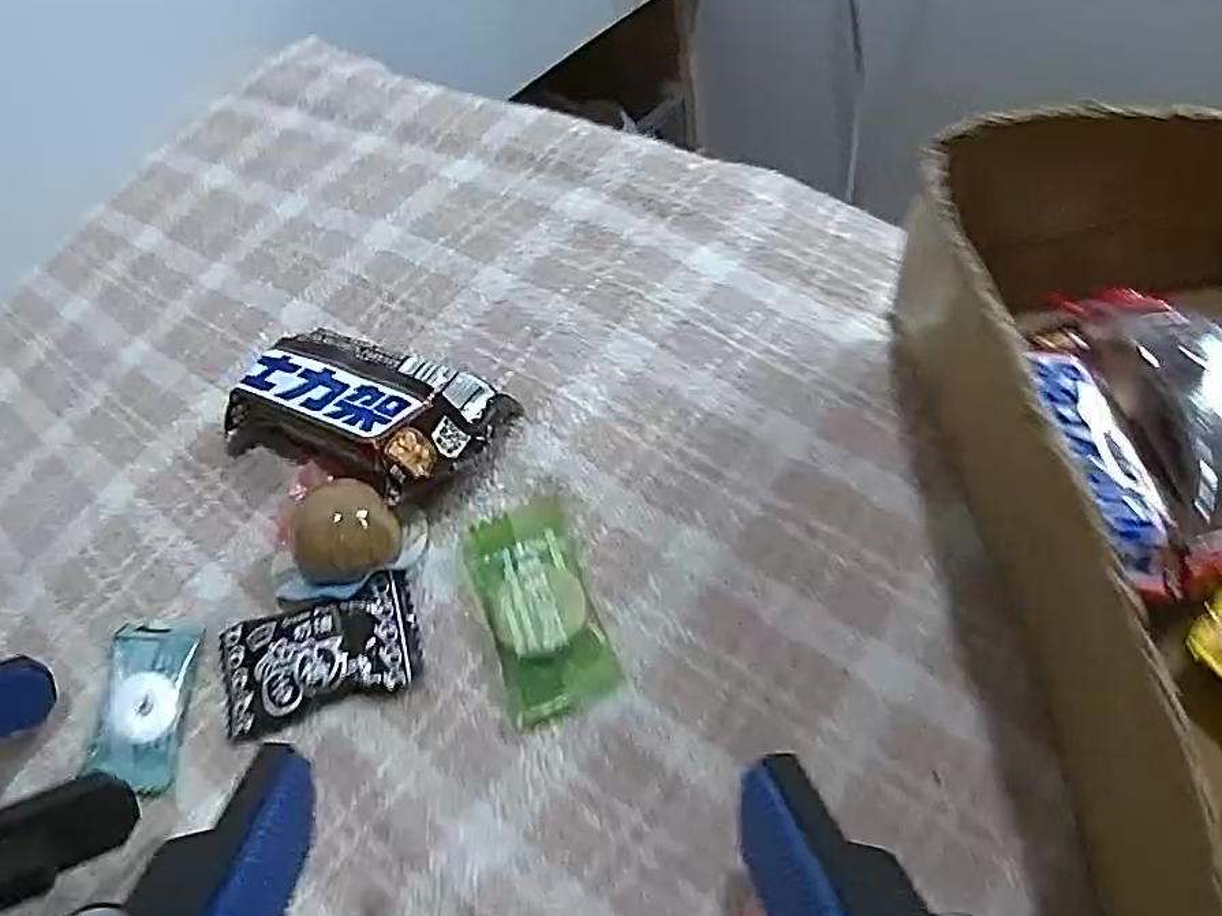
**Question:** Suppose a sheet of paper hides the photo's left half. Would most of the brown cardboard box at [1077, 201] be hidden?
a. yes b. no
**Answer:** b.

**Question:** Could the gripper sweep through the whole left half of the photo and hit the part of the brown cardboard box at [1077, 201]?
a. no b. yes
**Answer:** a.

